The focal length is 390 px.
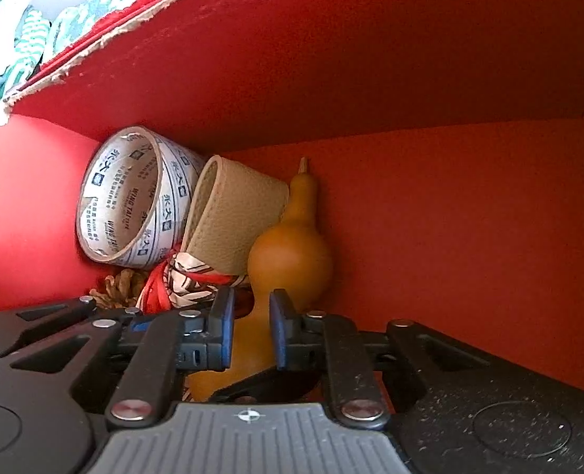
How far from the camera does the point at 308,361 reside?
0.321ft

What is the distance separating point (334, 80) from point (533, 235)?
4.41 inches

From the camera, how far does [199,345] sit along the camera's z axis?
0.096 meters

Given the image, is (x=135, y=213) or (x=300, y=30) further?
(x=135, y=213)

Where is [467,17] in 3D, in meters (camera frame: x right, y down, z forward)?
(0.059, -0.068, 0.102)

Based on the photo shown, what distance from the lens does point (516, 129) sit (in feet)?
0.534

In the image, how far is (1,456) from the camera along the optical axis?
0.124ft

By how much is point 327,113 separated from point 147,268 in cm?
13.0

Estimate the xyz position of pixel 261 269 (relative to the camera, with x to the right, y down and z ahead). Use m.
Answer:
(-0.013, 0.014, 0.167)

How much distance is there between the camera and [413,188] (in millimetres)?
186

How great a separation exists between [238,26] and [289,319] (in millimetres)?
95

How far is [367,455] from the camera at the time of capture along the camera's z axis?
0.050 metres

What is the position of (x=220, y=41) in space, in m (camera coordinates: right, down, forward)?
(-0.024, -0.069, 0.125)

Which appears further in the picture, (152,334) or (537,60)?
(537,60)

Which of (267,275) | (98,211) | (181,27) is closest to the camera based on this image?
(181,27)

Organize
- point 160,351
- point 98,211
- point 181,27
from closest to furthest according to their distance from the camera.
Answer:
1. point 160,351
2. point 181,27
3. point 98,211

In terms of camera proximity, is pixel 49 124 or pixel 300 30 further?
pixel 49 124

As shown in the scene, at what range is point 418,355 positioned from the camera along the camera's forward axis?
79 mm

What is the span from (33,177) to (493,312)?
0.247m

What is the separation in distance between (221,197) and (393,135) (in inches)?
3.68

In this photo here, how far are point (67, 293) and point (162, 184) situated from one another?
0.098 metres

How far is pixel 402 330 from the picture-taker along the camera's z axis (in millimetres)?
92

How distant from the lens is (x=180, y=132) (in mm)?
208
